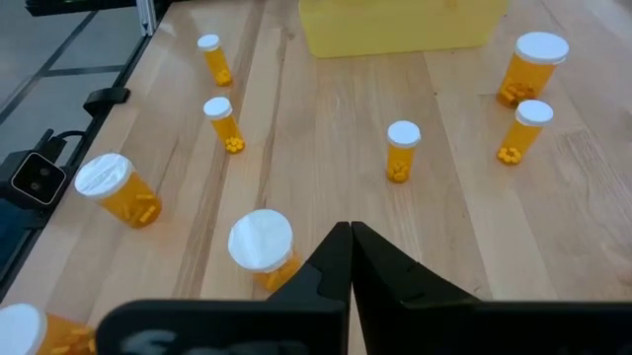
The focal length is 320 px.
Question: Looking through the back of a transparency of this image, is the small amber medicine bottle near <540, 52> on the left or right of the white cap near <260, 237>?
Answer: Left.

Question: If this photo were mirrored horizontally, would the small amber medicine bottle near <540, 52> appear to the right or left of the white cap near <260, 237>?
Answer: Left.

